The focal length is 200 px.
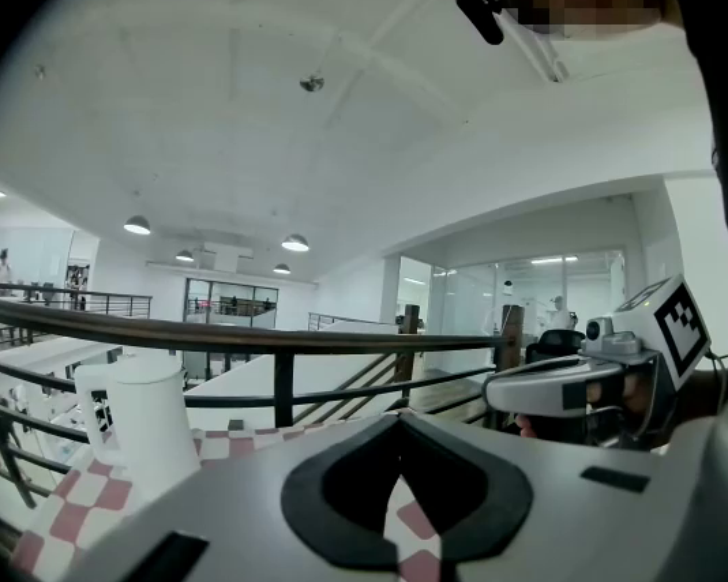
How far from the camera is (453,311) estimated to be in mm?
4197

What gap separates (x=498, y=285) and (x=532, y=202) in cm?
242.4

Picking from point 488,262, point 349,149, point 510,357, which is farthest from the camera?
point 488,262

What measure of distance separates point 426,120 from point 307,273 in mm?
5157

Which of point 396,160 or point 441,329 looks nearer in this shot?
point 396,160

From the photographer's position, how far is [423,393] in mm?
2772

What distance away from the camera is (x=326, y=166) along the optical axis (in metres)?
3.323

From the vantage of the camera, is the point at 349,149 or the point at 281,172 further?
the point at 281,172

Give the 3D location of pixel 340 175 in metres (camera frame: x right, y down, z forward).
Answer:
(-0.461, -2.079, 3.487)

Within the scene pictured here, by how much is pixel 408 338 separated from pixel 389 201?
113.22 inches

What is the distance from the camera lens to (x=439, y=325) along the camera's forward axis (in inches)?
170.76

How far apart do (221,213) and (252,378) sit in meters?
4.791

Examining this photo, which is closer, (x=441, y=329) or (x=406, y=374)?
(x=406, y=374)

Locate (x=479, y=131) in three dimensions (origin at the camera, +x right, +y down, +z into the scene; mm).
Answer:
(1204, -1817, 1768)

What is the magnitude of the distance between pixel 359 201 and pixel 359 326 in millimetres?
2884

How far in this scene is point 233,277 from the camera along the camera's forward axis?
18.683 feet

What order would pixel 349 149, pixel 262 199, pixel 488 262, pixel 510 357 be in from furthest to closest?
pixel 262 199 > pixel 488 262 > pixel 349 149 > pixel 510 357

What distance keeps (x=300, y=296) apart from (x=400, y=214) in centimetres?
419.1

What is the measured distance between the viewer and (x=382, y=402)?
237.9 cm

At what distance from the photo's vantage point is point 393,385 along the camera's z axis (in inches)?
32.17

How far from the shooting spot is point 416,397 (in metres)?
2.619

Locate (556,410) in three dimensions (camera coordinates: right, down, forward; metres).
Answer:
(0.131, 0.082, 0.090)

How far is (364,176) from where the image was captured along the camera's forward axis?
3.467 metres
